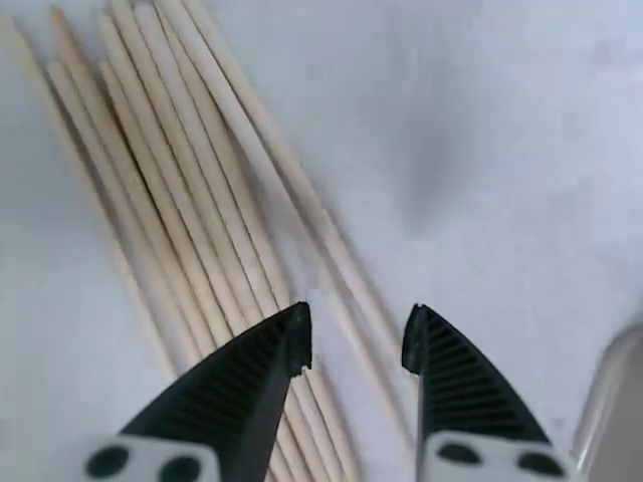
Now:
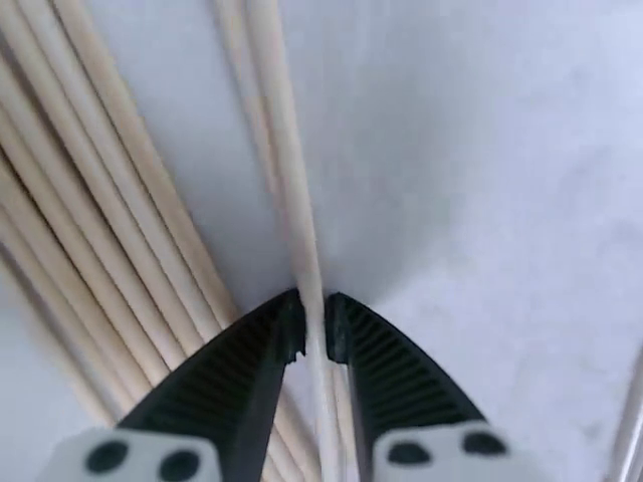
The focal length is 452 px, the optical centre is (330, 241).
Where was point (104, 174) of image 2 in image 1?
[198, 171]
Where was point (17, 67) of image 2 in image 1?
[143, 89]
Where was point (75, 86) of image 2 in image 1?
[186, 106]
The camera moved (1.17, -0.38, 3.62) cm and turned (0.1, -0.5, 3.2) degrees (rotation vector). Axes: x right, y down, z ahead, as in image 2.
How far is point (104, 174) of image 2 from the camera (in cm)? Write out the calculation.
Same point in image 1: (198, 171)
Lens distortion: small
Without the rotation = (198, 171) rotated by (-0.1, 0.5, -3.2) degrees = (199, 179)
Disparity in x = 199 - 104 = 95 px
Pixels from centre = 199 - 330 = -131 px
Depth = (focal length · move right - pixels from centre · move ahead) / disparity = (452 · 1.17 - (-131) · 3.62) / 95 = (528.84 - (-474.22)) / 95 = 1003.06 / 95 = 10.6 cm
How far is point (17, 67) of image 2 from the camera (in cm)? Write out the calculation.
Same point in image 1: (143, 89)
Lens distortion: small
Without the rotation = (143, 89) rotated by (-0.1, 0.5, -3.2) degrees = (140, 101)
Disparity in x = 140 - 17 = 123 px
Pixels from centre = 140 - 330 = -190 px
Depth = (focal length · move right - pixels from centre · move ahead) / disparity = (452 · 1.17 - (-190) · 3.62) / 123 = (528.84 - (-687.8)) / 123 = 1216.64 / 123 = 9.9 cm
